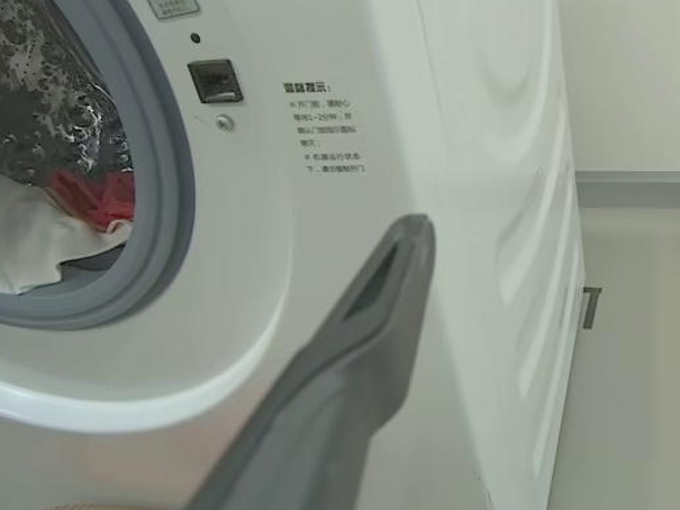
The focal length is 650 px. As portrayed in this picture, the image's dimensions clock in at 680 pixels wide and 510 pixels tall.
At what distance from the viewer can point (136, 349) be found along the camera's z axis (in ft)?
1.650

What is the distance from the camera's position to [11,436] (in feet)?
1.953

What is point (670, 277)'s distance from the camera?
0.840 meters

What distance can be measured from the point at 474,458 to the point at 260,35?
0.924 feet

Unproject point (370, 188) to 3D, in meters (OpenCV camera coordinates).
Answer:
(0.014, -0.033, 0.321)

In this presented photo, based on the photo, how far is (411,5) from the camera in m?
0.307

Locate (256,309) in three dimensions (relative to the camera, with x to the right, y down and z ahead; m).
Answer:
(-0.049, 0.032, 0.425)

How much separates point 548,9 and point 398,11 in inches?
15.44

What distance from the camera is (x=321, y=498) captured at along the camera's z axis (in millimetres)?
71

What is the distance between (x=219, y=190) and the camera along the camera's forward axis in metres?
0.386

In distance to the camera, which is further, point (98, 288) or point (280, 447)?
point (98, 288)

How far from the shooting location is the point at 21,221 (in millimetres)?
601

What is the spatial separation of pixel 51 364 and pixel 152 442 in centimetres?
9.6

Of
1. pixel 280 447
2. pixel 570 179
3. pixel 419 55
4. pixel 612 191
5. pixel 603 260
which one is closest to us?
pixel 280 447

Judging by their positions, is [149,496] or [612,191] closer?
[149,496]

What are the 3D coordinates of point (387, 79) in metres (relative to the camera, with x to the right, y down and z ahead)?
(0.020, -0.079, 0.289)

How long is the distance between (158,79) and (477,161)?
181mm

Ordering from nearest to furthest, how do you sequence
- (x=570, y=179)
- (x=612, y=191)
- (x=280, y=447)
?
(x=280, y=447)
(x=570, y=179)
(x=612, y=191)

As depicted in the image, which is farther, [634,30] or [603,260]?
[603,260]

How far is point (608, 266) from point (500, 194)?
1.806 feet

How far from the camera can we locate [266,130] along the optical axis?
34.7cm

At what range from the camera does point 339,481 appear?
0.074 metres

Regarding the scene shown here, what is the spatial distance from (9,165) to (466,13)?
0.391 meters
